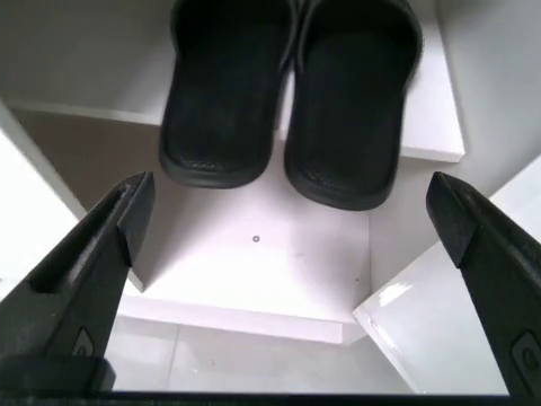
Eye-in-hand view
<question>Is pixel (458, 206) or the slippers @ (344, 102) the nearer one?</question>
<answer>pixel (458, 206)</answer>
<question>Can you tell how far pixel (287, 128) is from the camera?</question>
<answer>8.9 inches</answer>
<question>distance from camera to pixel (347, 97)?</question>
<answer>8.9 inches</answer>
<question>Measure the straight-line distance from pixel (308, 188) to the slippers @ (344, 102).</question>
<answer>2.4 inches</answer>
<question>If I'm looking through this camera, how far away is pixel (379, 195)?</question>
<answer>8.2 inches</answer>
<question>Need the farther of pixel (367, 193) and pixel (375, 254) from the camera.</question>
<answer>pixel (375, 254)</answer>
